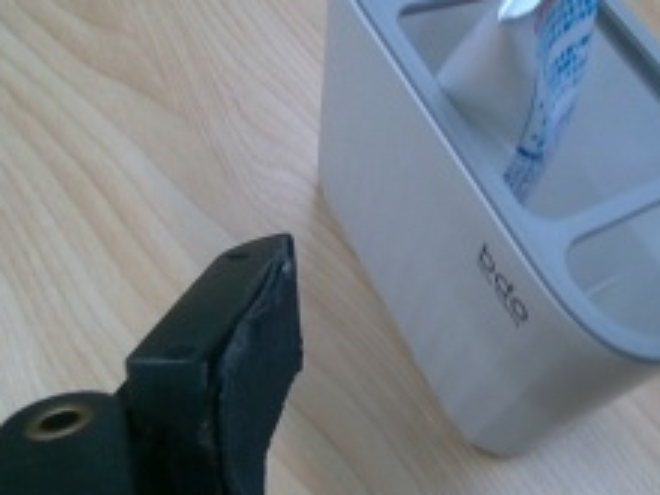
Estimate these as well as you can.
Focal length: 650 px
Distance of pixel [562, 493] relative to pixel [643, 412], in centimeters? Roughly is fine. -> 5 cm
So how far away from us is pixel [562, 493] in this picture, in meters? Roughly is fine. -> 0.22 m
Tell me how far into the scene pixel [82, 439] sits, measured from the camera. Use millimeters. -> 65 mm
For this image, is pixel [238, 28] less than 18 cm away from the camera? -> no
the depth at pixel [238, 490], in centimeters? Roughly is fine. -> 7 cm
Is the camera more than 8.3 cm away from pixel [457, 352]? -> yes
